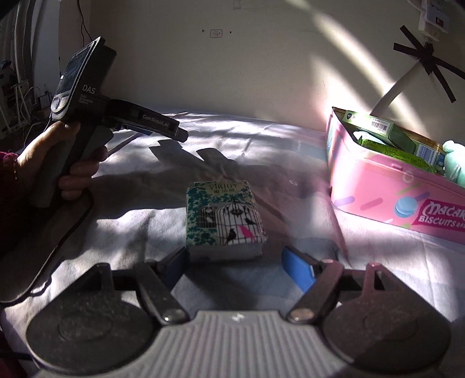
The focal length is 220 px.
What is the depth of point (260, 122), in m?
0.463
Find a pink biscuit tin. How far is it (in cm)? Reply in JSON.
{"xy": [386, 189], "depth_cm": 17.3}
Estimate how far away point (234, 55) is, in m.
0.432
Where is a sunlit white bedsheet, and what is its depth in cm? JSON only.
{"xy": [139, 221], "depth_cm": 18.3}
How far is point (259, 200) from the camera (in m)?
0.215
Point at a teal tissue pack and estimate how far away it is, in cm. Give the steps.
Location: (225, 221)
Opposite edges: (185, 223), (260, 218)
Size in pixels = sqrt((260 - 185)**2 + (223 - 218)**2) = 75 px
True size ~ 5.0 cm
Depth = focal length * true size / size in pixels = 220 * 5.0 / 75 = 14.7 cm
